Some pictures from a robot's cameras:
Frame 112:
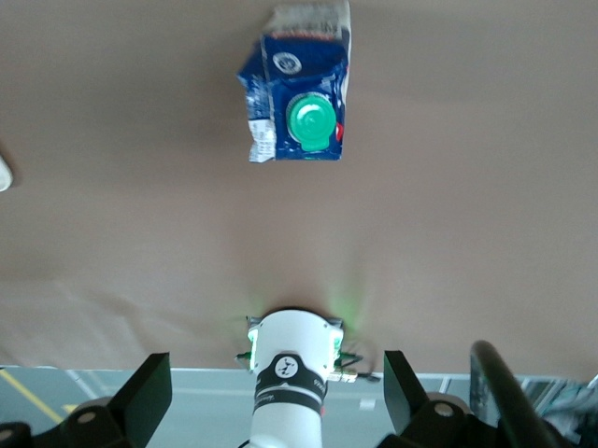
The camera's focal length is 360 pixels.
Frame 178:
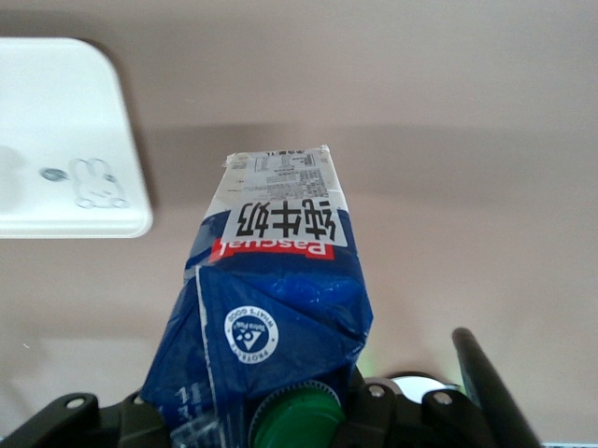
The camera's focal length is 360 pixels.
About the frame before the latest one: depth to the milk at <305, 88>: 22.8 centimetres.
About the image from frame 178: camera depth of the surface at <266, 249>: 11.9 centimetres.
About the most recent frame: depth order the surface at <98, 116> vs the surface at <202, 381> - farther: The surface at <98, 116>.
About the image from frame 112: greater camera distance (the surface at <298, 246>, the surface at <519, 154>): The surface at <298, 246>.
